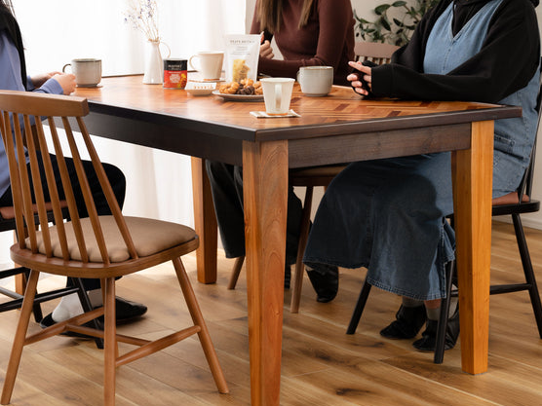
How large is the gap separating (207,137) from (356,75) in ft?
1.79

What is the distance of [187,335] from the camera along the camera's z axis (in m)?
2.26

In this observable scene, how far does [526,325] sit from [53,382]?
1524mm

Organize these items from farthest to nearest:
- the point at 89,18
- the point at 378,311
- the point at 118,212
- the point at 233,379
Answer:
the point at 89,18 → the point at 378,311 → the point at 233,379 → the point at 118,212

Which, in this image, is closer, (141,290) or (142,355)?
(142,355)

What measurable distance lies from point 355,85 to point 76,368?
43.5 inches

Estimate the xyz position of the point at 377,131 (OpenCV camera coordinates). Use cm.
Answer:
(25, -17, 218)

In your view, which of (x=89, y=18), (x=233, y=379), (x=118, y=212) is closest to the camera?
(x=118, y=212)

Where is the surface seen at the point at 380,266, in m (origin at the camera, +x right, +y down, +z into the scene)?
(0.31, 0.18, 2.60)

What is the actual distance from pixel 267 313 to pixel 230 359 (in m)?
0.52

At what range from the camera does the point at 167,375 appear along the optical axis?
8.15ft

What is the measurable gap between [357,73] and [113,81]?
3.21 feet

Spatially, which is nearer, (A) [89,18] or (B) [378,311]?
(B) [378,311]

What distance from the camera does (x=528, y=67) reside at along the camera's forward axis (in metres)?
2.59

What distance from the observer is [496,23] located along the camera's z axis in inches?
102

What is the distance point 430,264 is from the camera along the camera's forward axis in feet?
8.29

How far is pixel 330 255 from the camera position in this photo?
2700 millimetres

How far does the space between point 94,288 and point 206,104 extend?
70cm

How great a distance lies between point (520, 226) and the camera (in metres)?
2.80

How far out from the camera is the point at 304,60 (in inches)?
128

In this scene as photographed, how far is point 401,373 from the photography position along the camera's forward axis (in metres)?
2.55

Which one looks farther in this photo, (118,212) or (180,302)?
(180,302)

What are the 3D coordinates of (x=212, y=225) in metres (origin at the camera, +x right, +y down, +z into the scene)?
(-0.21, 0.08, 3.37)
